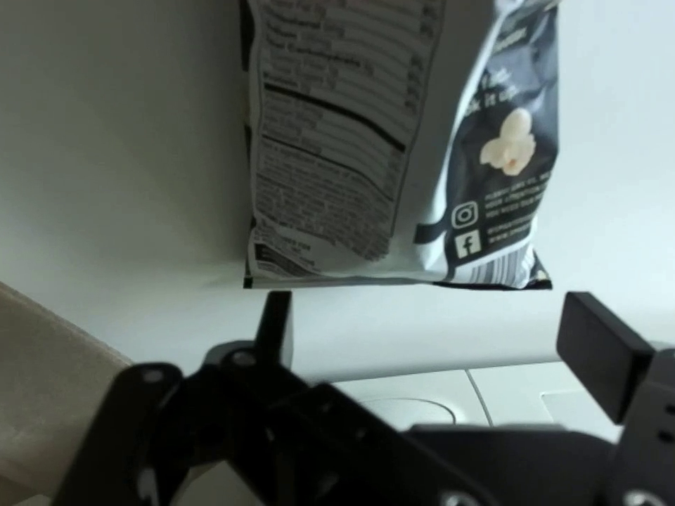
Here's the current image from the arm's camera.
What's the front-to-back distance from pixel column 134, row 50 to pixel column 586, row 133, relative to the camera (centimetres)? 4.9 centimeters.
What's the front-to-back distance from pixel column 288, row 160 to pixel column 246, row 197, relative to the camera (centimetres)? 3.7 centimeters.
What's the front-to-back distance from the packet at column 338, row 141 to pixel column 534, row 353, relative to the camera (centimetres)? 14.3 centimeters.
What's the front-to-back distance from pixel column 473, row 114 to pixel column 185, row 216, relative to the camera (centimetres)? 6.2 centimeters.
